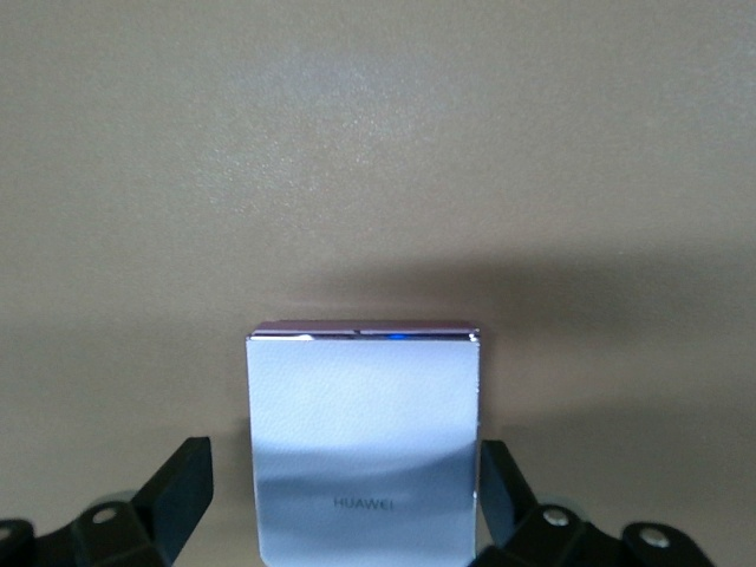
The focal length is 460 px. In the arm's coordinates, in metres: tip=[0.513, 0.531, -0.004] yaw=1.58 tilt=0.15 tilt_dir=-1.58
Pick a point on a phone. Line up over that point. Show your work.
Phone: pixel (364, 443)
Where the gripper would land: (350, 451)
Error right in the image ≈ 0.008 m
Error up in the image ≈ 0.012 m
Image right, in the arm's axes = (cos(yaw), sin(yaw)) = (cos(1.58), sin(1.58)) = (-0.009, 1.000)
Image up, in the arm's axes = (-sin(yaw), cos(yaw)) = (-1.000, -0.009)
Move = error right × image right + error up × image up = 0.008 × (-0.009, 1.000) + 0.012 × (-1.000, -0.009) = (-0.012, 0.008) m
New position = tip + move = (0.513, 0.531) + (-0.012, 0.008) = (0.501, 0.539) m
Length of the move = √((-0.012)² + 0.008²) = 0.014 m
Lined up before moving (within 0.02 m)? 0.014 < 0.02, so yes
